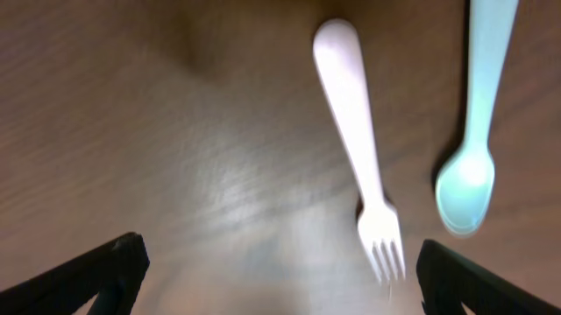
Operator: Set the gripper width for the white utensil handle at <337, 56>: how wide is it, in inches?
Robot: About 0.8 in.
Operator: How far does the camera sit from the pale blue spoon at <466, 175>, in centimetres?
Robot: Maybe 16.3 cm.
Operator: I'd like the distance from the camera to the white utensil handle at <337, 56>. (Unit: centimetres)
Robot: 14.1 cm.
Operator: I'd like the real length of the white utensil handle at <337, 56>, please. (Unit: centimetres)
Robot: Maybe 10.7 cm.
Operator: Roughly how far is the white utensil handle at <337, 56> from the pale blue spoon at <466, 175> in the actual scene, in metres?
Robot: approx 0.102 m
